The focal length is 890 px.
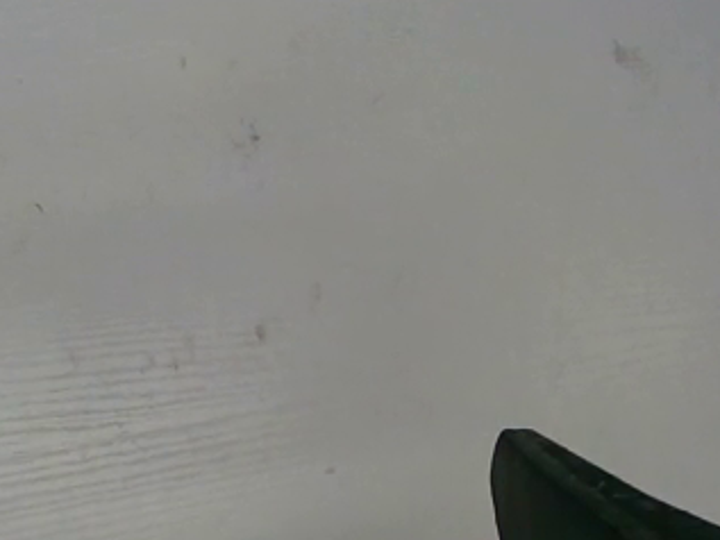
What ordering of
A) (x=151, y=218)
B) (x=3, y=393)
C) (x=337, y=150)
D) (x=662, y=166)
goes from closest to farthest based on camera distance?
(x=3, y=393), (x=151, y=218), (x=337, y=150), (x=662, y=166)

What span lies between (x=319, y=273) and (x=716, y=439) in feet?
0.64

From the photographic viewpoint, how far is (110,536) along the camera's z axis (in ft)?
1.05

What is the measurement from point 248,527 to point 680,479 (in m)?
0.19

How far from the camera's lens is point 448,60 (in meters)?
0.42

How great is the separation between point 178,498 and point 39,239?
0.12 meters

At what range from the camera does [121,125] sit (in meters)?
0.37

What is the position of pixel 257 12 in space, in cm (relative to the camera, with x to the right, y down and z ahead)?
(-4.6, -11.3, 39.9)

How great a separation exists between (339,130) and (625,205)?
13.9 cm

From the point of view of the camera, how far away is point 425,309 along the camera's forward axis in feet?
1.26

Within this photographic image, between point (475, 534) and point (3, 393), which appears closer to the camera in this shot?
point (3, 393)

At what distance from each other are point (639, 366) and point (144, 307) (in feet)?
0.72

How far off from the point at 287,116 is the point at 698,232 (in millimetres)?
201

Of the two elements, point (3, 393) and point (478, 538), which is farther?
point (478, 538)

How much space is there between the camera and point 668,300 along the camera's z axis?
1.379 feet

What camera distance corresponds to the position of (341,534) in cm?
34.7

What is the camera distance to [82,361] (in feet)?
1.10

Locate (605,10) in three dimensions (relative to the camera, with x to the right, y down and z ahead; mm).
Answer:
(117, -125, 455)

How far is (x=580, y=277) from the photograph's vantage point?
410 mm

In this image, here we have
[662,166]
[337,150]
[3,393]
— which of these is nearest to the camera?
[3,393]

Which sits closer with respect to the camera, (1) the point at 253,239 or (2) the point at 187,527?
(2) the point at 187,527

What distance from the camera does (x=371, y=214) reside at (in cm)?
38.9

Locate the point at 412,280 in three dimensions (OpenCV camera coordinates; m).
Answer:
(0.021, 0.005, 0.386)
